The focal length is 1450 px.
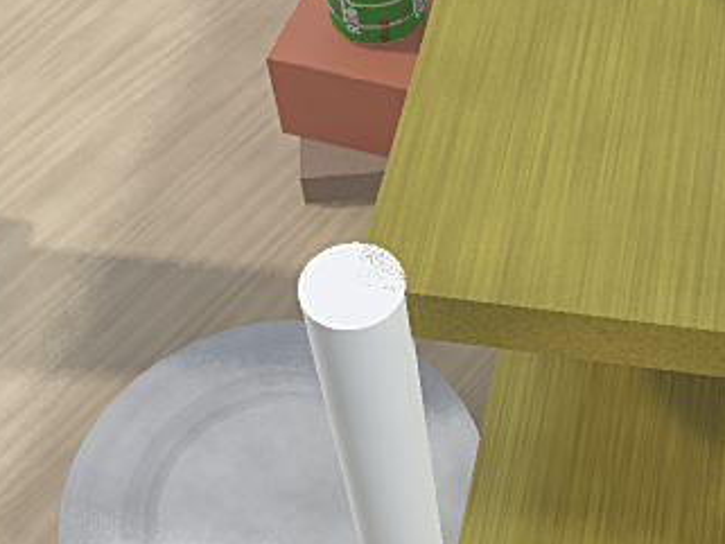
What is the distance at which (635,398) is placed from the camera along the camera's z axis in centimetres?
48.7

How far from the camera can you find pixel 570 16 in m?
0.31

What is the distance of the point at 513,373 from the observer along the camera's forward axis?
0.50 meters

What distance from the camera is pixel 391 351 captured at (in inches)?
10.91

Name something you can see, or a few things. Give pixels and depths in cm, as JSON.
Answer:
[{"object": "plate", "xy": [238, 522], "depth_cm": 72.0}]
